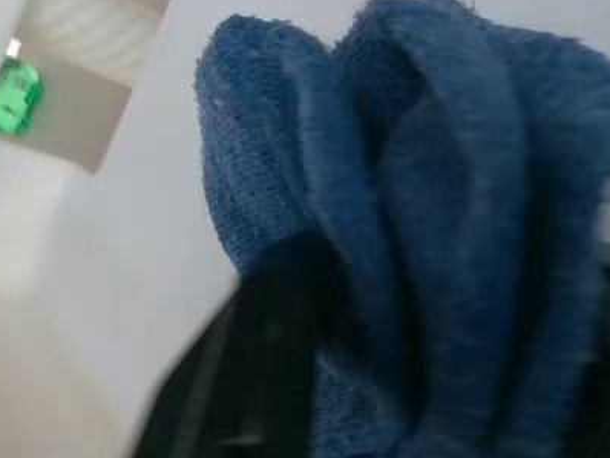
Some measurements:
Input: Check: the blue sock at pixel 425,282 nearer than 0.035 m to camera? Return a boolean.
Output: false
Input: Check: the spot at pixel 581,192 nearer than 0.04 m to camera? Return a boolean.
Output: false
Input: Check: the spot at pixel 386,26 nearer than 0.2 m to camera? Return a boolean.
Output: true
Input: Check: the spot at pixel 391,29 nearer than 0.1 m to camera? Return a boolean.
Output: true
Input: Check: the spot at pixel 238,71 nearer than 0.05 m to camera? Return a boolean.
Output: false
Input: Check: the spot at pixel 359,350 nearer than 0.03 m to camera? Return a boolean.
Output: false
